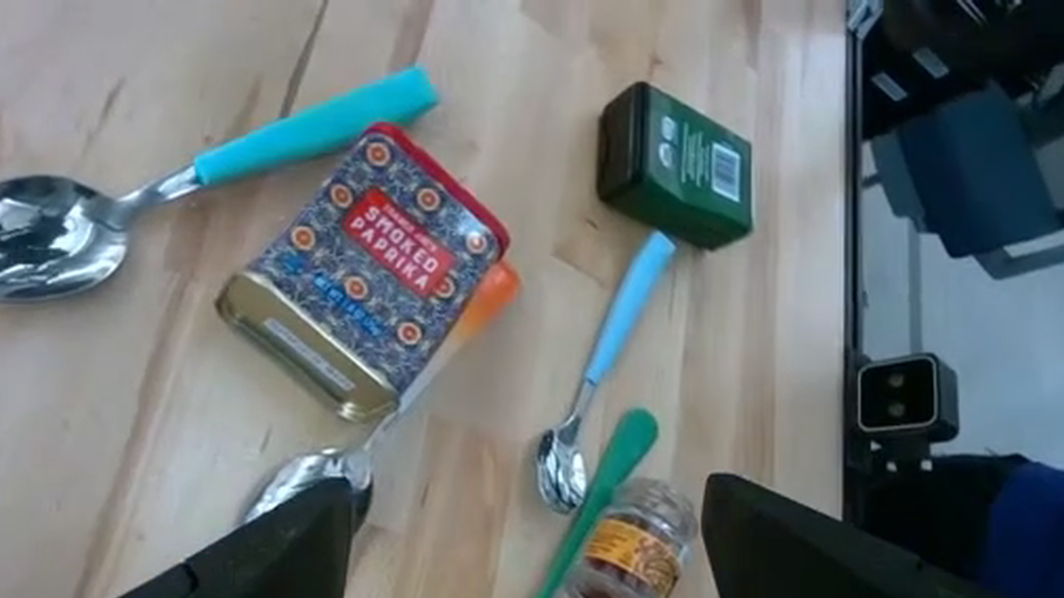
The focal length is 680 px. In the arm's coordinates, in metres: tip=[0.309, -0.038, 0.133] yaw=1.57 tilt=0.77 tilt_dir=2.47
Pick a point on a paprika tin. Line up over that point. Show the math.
Paprika tin: at (370, 265)
Where the gripper would land: (282, 524)
Offset right in the picture ≈ 0.013 m
Offset up in the picture ≈ 0.082 m
Picture right, in the arm's axes = (cos(yaw), sin(yaw)) = (cos(1.57), sin(1.57)) = (0.001, 1.000)
Picture up, in the arm's axes = (-sin(yaw), cos(yaw)) = (-1.000, 0.001)
Move = offset right × picture right + offset up × picture up = 0.013 × (0.001, 1.000) + 0.082 × (-1.000, 0.001) = (-0.082, 0.013) m
Target = tip + move = (0.309, -0.038) + (-0.082, 0.013) = (0.227, -0.025) m
Distance to move = √((-0.082)² + 0.013²) = 0.083 m
Lined up before the move (within 0.02 m)? 0.083 ≥ 0.02, so no
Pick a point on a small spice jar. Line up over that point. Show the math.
Small spice jar: at (626, 557)
Where the gripper would land: (282, 524)
Offset right in the picture ≈ 0.125 m
Offset up in the picture ≈ -0.013 m
Picture right, in the arm's axes = (cos(yaw), sin(yaw)) = (cos(1.57), sin(1.57)) = (0.001, 1.000)
Picture up, in the arm's axes = (-sin(yaw), cos(yaw)) = (-1.000, 0.001)
Move = offset right × picture right + offset up × picture up = 0.125 × (0.001, 1.000) + (-0.013) × (-1.000, 0.001) = (0.013, 0.125) m
Target = tip + move = (0.309, -0.038) + (0.013, 0.125) = (0.322, 0.087) m
Distance to move = √(0.013² + 0.125²) = 0.126 m
Lined up before the move (within 0.02 m)? 0.126 ≥ 0.02, so no
